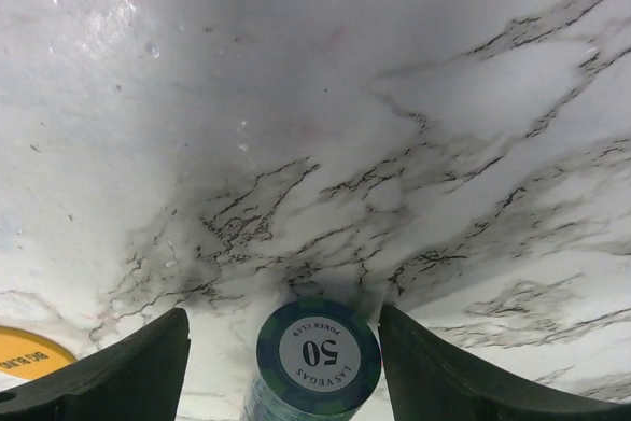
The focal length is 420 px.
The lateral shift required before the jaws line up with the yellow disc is 124 millimeters to the left.
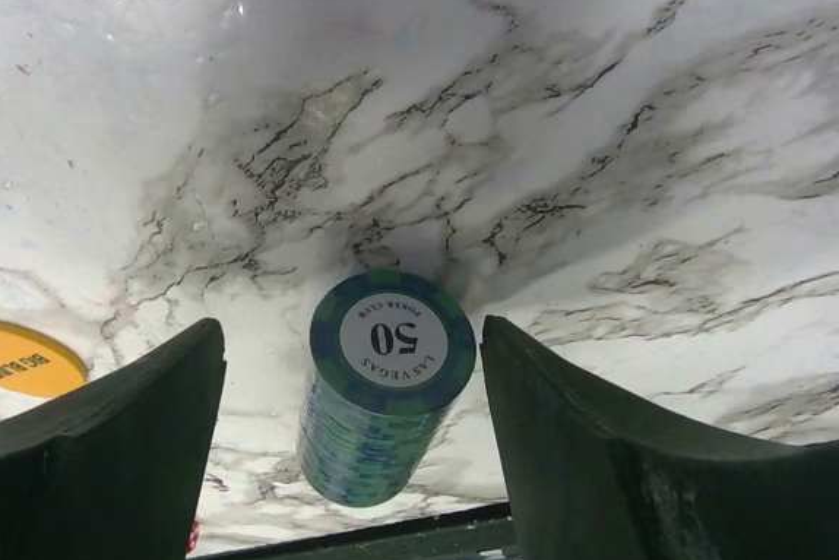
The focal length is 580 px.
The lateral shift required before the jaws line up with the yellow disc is 122 millimeters to the left.
